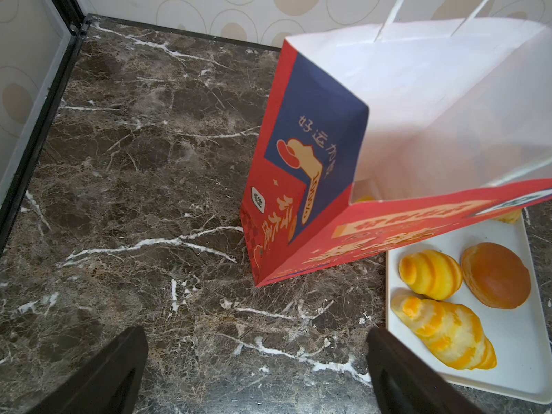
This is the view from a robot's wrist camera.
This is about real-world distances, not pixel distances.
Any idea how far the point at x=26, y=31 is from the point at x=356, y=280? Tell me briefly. 66.7 centimeters
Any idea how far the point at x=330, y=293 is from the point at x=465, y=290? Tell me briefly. 24.0 centimeters
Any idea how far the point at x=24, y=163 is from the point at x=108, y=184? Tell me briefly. 15.7 centimeters
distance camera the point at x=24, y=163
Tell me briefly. 33.9 centimeters.
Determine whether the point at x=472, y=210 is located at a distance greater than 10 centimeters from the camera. yes
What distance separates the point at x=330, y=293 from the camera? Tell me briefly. 35.8 centimeters, roughly.
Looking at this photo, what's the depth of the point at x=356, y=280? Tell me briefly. Maybe 37.5 centimeters.
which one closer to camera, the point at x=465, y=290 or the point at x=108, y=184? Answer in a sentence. The point at x=108, y=184 is nearer the lens.
